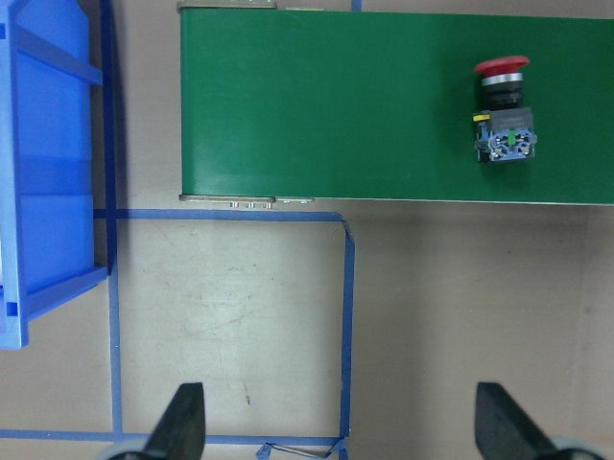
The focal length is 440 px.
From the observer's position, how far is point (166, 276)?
0.452m

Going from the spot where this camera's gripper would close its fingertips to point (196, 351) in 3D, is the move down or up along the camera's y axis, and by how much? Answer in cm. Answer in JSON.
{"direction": "down", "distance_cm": 6.6}

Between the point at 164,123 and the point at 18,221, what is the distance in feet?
0.556

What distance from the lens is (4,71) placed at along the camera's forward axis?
29.5 centimetres

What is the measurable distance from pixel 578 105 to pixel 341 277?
25.7 cm

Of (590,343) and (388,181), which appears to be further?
(590,343)

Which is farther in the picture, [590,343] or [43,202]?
[590,343]

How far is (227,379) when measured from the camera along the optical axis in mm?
464

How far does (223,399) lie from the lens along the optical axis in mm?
466

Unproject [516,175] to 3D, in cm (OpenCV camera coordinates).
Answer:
(17.3, -4.7, 37.1)

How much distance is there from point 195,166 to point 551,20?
313 mm

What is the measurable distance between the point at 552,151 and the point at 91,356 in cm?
47.9

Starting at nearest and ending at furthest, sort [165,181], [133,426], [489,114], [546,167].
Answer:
[489,114] → [546,167] → [165,181] → [133,426]

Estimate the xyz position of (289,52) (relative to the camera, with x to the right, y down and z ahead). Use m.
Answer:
(-0.016, -0.146, 0.361)

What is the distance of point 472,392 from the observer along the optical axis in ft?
1.526

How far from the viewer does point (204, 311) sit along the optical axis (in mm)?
456

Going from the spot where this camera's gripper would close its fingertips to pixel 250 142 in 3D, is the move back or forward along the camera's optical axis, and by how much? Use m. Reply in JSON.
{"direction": "forward", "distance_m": 0.208}

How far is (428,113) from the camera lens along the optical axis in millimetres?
368

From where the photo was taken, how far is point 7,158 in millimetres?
302

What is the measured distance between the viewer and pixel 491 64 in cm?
35.0

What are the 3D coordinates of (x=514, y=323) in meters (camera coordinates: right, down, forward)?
(0.211, 0.094, 0.457)

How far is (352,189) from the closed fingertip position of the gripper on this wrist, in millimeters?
232

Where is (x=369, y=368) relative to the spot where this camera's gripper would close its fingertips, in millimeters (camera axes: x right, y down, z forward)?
(50, 85, 302)

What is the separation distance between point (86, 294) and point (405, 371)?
0.337 meters

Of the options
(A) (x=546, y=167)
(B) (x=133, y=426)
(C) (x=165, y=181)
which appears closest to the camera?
(A) (x=546, y=167)

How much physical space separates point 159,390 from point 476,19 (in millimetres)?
459

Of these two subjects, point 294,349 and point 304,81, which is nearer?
point 304,81
